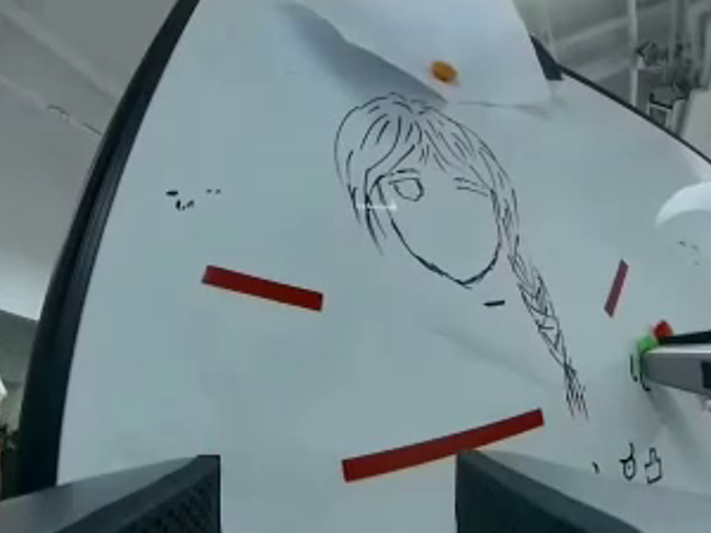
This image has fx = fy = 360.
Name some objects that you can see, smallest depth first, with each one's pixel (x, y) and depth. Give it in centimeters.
1. red strip: [354, 470], 15.7 cm
2. red strip: [285, 294], 18.6 cm

